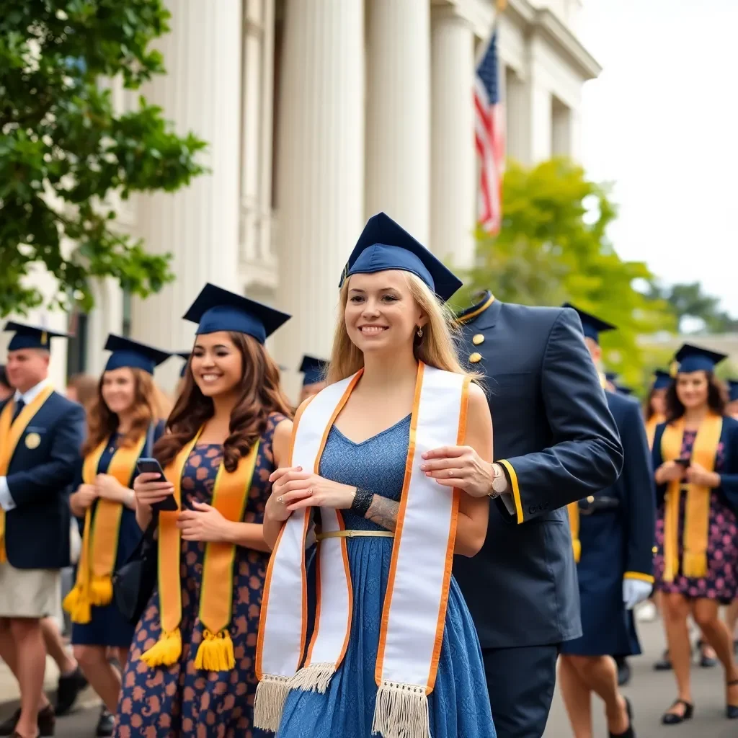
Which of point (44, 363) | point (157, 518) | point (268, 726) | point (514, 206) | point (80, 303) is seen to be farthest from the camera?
point (514, 206)

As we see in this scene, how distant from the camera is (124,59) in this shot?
9.06 metres

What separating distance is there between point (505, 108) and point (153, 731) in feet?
118

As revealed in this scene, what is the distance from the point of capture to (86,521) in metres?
6.99

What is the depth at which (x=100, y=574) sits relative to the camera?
6820 millimetres

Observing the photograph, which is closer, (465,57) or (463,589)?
(463,589)

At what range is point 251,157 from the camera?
93.9 ft

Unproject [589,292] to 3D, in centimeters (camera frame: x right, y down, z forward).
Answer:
(556, -192, 3147)

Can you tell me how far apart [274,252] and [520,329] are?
25.6 m

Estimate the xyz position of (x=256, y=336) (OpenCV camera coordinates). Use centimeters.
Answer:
(-47, -14, 527)

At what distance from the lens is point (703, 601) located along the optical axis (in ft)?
28.7

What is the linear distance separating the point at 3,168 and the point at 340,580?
5203 millimetres

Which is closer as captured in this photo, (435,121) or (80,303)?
(80,303)

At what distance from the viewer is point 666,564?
29.5 feet

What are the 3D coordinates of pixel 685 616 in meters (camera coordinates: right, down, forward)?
(2.22, 1.74, 8.74)

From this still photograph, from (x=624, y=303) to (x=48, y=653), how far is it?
25.2 metres

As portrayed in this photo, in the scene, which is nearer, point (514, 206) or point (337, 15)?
point (337, 15)

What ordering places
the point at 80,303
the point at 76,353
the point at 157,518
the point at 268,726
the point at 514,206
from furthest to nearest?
the point at 514,206 → the point at 76,353 → the point at 80,303 → the point at 157,518 → the point at 268,726

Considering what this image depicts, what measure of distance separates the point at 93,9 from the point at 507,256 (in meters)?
20.7

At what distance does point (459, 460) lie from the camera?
3.28 m

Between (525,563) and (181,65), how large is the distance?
50.2ft

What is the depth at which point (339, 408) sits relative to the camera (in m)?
3.63

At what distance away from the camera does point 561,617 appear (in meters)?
4.07
